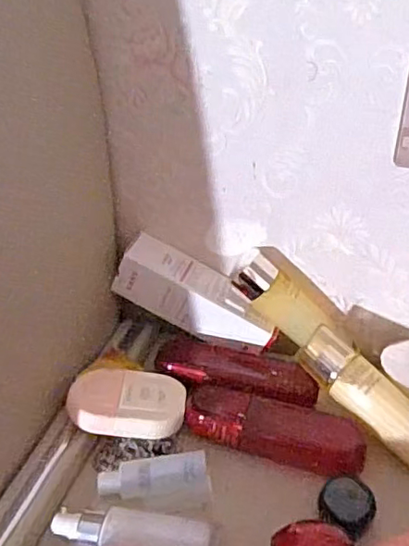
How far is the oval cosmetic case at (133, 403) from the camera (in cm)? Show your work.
Endpoints: (65, 398), (185, 410)
Actual size ≈ 11.2 cm
Size in pixels = sqrt((185 - 65)^2 + (410 - 398)^2) = 121 px
Focal length ≈ 560 px
Depth = focal length * actual size / size in pixels = 560 * 11.2 / 121 = 51.8 cm
